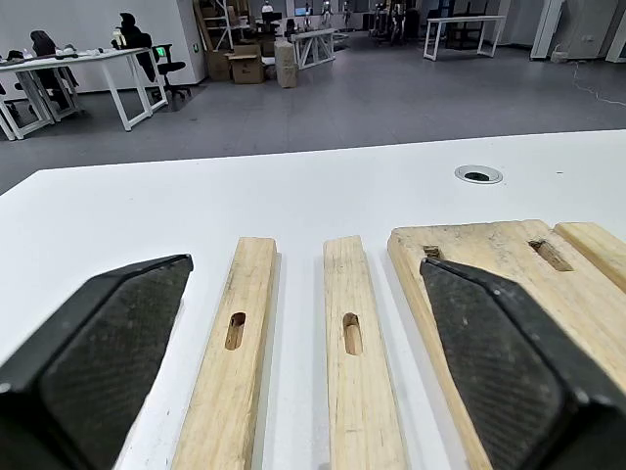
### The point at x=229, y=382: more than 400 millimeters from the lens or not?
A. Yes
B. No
B

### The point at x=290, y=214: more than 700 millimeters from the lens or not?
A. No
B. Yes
A

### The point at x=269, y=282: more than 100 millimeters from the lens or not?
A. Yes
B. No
A

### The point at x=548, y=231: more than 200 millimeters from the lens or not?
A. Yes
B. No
A

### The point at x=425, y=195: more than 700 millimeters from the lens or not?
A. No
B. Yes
A

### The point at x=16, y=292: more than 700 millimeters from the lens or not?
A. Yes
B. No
B

